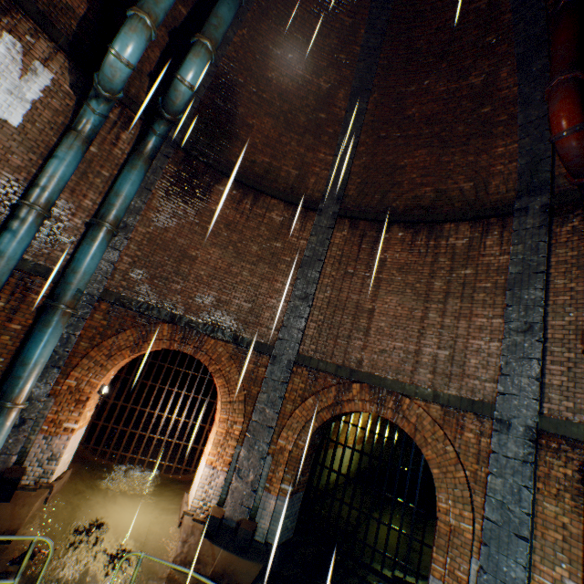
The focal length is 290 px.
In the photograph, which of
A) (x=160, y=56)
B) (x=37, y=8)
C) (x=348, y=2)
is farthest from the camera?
(x=348, y=2)

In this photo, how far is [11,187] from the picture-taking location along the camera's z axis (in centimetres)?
632

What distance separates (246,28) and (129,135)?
5.15 meters

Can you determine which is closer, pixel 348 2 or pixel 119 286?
pixel 119 286

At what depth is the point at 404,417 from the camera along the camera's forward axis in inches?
278

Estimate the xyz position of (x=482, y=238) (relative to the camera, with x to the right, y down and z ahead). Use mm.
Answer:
(5009, -1405, 7688)

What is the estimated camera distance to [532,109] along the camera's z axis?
7.52m

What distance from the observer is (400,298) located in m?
8.25

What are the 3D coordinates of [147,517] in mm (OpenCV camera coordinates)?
(-3759, 5870, 7590)

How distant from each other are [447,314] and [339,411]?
12.4 feet

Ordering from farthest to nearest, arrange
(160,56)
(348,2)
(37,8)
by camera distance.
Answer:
(348,2) → (160,56) → (37,8)

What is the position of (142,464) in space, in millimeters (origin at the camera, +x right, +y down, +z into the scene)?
(-5421, 6250, 10609)

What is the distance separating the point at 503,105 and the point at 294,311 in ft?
27.0

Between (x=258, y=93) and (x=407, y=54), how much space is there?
194 inches

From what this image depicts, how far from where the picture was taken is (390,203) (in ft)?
31.1

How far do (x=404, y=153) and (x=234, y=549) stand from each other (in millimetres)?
11974

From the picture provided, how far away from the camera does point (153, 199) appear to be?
8.39 meters

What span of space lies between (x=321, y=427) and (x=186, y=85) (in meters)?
9.12

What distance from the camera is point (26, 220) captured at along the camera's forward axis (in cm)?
610

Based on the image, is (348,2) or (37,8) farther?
(348,2)

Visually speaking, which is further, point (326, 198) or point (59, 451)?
point (326, 198)

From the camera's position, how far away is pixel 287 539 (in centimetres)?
750

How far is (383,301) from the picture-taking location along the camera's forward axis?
27.6 ft
